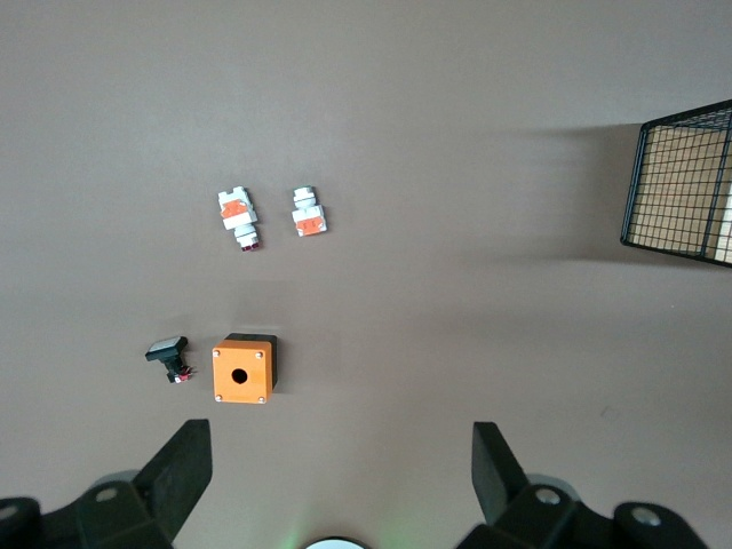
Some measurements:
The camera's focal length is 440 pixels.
Euclidean distance the red button at (237, 213) to the surface at (305, 219): 9.3 cm.
less depth (the surface at (495, 89) vs the surface at (44, 339)): The surface at (495, 89).
measured depth of the red button at (237, 213): 59.0 cm.
the surface at (305, 219) observed depth: 58.3 cm.
Euclidean distance the surface at (44, 339) to the surface at (495, 89): 74.2 cm.
the surface at (612, 85) range from camera: 56.2 cm.
the surface at (509, 374) depth: 64.3 cm.
farther one between the surface at (47, 351) and the surface at (613, 63): The surface at (47, 351).
